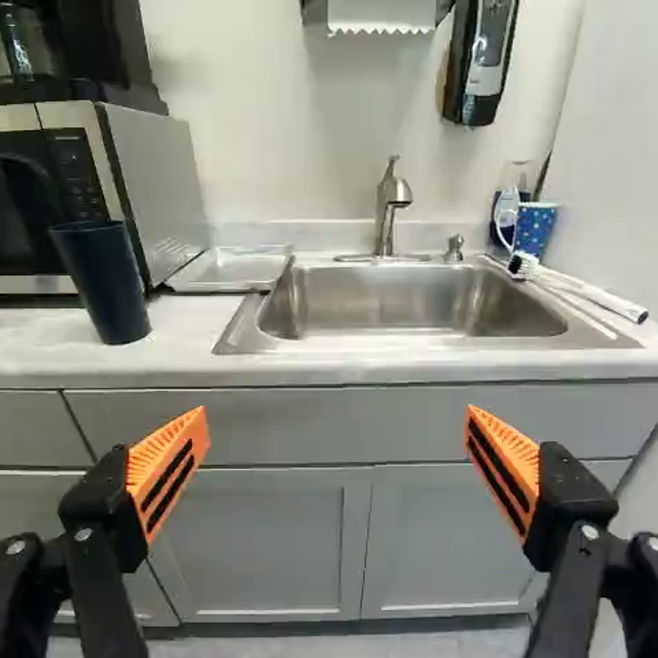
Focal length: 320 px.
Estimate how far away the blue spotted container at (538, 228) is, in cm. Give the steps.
Actual size ~ 7.6 cm
Opposite edges: (517, 224), (551, 231)
Size in pixels = sqrt((551 - 517)**2 + (231 - 224)**2) = 35 px
Depth = focal length * actual size / size in pixels = 320 * 7.6 / 35 = 69.5 cm
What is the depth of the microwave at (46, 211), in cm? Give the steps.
Actual size ~ 28.3 cm
Opposite edges: (42, 103), (50, 294)
Size in pixels = sqrt((50 - 42)**2 + (294 - 103)**2) = 191 px
Depth = focal length * actual size / size in pixels = 320 * 28.3 / 191 = 47.4 cm
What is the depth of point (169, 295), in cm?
61.0
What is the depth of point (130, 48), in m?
0.519
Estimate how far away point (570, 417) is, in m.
0.460
